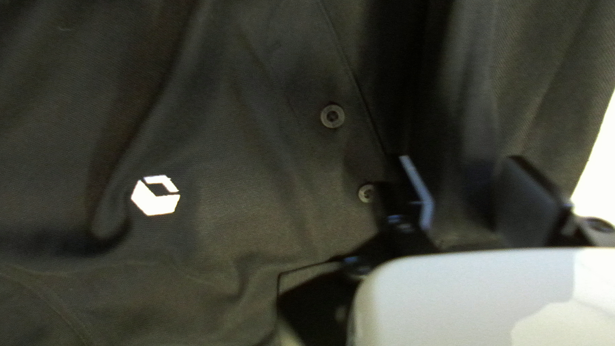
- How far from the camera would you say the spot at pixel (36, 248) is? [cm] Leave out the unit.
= 17.7
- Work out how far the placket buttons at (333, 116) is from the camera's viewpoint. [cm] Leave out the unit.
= 17.1
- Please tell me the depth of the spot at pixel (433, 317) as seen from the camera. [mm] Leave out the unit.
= 65
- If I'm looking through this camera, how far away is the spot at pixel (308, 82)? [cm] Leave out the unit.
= 16.3
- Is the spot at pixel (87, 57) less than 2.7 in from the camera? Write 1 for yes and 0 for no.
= 0
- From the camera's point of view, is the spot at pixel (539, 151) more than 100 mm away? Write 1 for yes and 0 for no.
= 1
